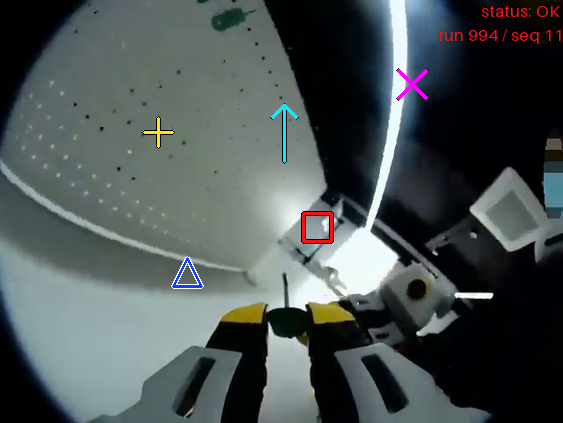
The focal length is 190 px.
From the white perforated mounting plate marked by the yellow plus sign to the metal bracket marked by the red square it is 5.141 metres.
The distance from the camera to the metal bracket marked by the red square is 5.178 metres.
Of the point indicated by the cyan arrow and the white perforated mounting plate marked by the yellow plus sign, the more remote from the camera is the point indicated by the cyan arrow.
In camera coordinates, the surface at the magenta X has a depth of 1.296 metres.
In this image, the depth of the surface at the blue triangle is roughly 0.305 metres.
